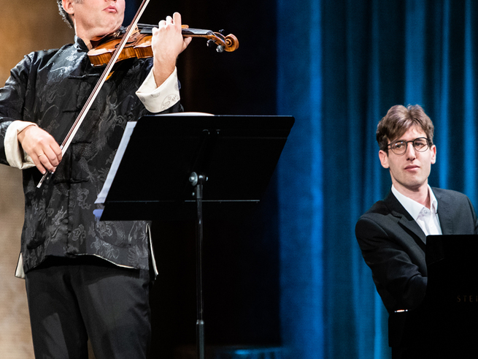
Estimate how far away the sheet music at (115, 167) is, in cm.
967.8
